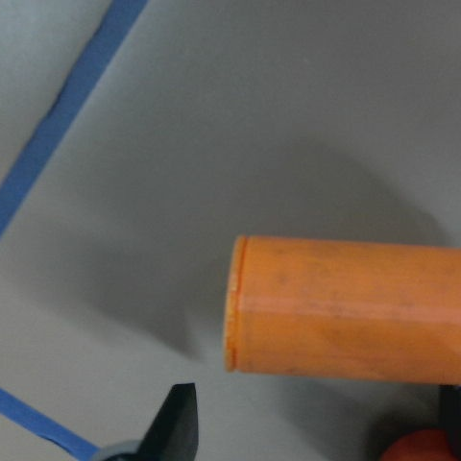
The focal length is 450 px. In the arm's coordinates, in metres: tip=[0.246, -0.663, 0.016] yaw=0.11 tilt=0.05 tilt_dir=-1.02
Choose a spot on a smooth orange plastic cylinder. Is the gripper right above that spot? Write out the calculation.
Smooth orange plastic cylinder: at (318, 307)
Spot straight below the gripper: (324, 363)
Gap right in the picture ~ -0.005 m
Gap up in the picture ~ 0.040 m
Picture right, in the arm's axes = (cos(yaw), sin(yaw)) = (cos(0.11), sin(0.11)) = (0.994, 0.110)
Picture up, in the arm's axes = (-sin(yaw), cos(yaw)) = (-0.110, 0.994)
Move = gap right * picture right + gap up * picture up = -0.005 * (0.994, 0.110) + 0.040 * (-0.110, 0.994) = (-0.009, 0.039) m
Goal = tip + move = (0.246, -0.663) + (-0.009, 0.039) = (0.237, -0.624) m
Length of the move = sqrt((-0.009)**2 + 0.039**2) = 0.040 m
Lined up (within 0.02 m)? 0.040 >= 0.02, so no
